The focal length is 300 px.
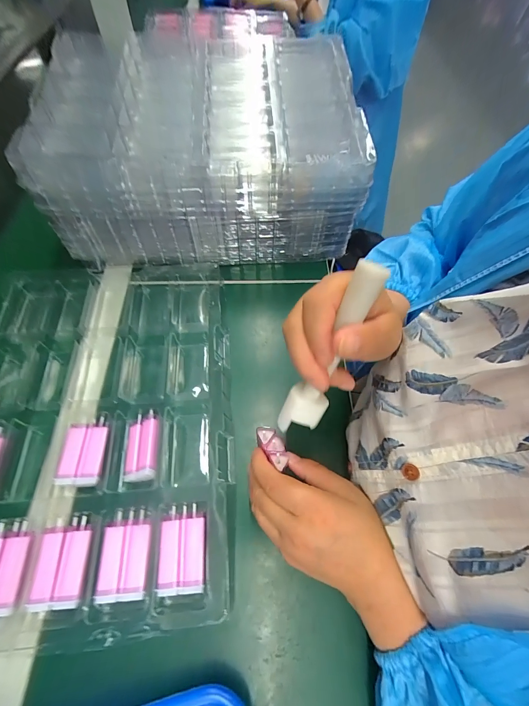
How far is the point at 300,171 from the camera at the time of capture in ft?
1.196

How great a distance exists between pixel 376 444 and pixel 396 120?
1154 mm

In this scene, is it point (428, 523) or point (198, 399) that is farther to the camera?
point (198, 399)

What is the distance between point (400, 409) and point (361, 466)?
0.066 meters

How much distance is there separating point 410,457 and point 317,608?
16.9cm

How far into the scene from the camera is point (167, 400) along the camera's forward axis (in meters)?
0.356

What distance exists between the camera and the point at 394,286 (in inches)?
11.57

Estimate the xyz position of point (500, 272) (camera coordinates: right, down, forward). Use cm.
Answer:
(15.0, -5.0, 19.4)

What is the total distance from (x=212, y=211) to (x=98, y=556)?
391 millimetres

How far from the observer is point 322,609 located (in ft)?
0.828

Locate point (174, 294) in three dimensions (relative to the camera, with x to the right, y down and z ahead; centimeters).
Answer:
(-13.2, -8.3, 45.2)

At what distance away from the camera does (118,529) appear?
0.876 feet

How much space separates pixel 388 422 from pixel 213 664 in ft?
0.821

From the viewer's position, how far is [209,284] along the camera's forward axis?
0.457 metres

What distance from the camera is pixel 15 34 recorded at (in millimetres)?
1879

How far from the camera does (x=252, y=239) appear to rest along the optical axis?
0.440 metres

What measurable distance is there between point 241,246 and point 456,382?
342 millimetres

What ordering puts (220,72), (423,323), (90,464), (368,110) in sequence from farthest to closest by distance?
(368,110)
(220,72)
(90,464)
(423,323)

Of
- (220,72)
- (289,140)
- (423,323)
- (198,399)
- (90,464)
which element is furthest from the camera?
(220,72)

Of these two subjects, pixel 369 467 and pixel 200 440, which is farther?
pixel 200 440

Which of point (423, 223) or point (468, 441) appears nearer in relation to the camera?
point (468, 441)

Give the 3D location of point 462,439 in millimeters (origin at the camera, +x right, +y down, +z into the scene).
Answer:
(134, 60, 198)

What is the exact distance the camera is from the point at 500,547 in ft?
0.540
